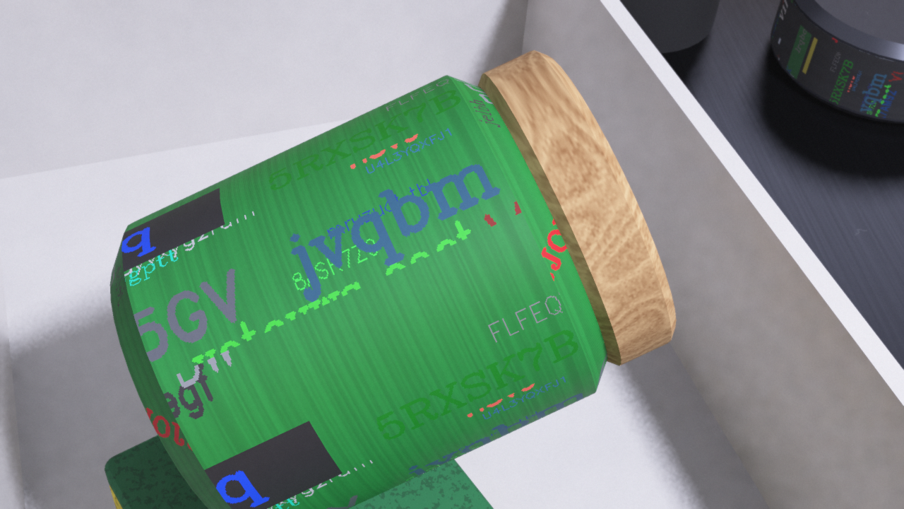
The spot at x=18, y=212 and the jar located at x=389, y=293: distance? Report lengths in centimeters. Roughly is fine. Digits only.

21

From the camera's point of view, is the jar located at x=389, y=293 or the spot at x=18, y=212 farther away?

spot at x=18, y=212

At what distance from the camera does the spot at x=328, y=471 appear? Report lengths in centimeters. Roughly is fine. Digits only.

21

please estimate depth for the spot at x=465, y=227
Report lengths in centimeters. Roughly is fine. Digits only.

20

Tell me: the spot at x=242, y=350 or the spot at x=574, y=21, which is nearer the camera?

spot at x=242, y=350

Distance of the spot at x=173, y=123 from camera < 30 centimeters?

no

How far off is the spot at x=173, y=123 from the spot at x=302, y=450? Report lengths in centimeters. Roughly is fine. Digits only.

21

